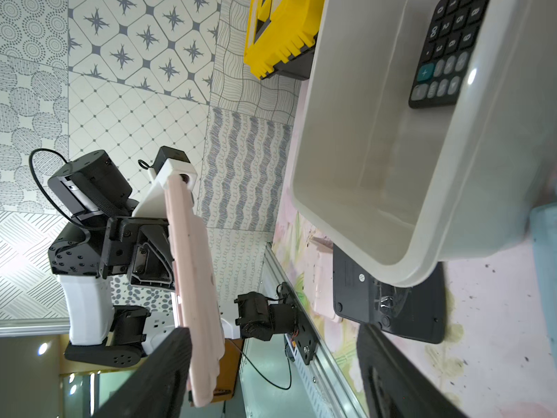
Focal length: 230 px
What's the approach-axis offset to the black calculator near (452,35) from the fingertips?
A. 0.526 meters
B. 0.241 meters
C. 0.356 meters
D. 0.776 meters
B
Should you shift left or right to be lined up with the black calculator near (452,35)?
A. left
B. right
B
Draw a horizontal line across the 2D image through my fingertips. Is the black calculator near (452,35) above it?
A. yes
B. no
A
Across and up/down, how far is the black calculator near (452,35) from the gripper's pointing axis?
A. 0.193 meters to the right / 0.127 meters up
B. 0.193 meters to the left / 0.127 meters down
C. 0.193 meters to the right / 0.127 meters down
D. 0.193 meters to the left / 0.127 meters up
A
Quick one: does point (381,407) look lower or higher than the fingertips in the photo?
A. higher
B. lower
B
